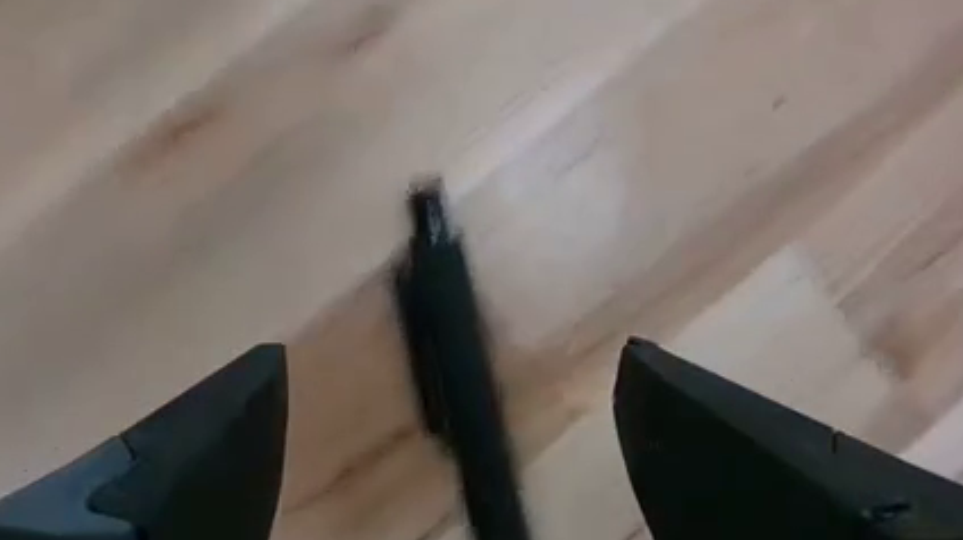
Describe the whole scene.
A slightly blurry black pen with a clip lies on a pale wooden surface with brown grain and streaks. Two dark gripper fingers reach in from the lower left and lower right, on either side of the pen. No other loose objects are in view.
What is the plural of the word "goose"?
Geese
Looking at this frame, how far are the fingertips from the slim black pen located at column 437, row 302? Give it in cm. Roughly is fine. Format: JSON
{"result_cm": 2}
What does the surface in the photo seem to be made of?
It seems to be made of wood.
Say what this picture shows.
A black pen lies on a wooden surface between two dark gripper fingers.
